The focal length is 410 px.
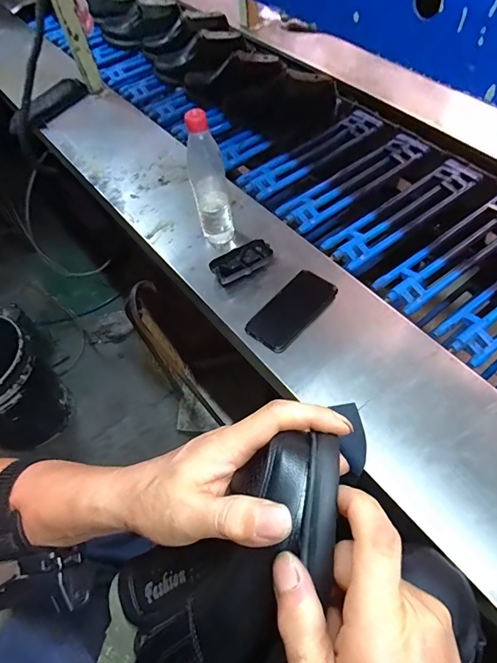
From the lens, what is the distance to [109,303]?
1.803 metres

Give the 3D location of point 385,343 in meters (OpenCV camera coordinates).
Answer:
(0.220, 0.021, 0.648)

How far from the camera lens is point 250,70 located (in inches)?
44.72

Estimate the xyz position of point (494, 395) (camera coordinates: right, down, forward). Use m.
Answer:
(0.354, 0.094, 0.564)

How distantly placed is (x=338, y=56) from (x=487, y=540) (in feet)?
5.090

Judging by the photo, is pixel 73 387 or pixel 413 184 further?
pixel 73 387

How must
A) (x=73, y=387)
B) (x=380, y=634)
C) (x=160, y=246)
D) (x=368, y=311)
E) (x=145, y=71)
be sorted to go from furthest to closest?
(x=73, y=387) > (x=145, y=71) > (x=160, y=246) > (x=368, y=311) > (x=380, y=634)

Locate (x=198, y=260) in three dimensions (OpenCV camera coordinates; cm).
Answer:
(-9.4, -12.9, 79.6)

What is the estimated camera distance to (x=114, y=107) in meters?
1.159

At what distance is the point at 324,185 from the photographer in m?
0.953

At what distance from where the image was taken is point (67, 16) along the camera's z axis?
3.634ft

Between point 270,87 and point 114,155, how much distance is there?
0.432 meters

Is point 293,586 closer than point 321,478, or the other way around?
point 293,586

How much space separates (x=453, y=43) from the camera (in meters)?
0.382

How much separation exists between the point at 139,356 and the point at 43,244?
0.504 metres

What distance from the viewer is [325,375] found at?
62.2cm

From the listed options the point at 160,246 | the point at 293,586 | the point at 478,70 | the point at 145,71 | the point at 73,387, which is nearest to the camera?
the point at 293,586

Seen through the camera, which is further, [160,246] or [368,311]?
[160,246]

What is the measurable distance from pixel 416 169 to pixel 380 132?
0.171 m

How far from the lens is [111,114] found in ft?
3.744

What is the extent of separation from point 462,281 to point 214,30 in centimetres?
98.3

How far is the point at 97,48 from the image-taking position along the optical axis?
1.501m
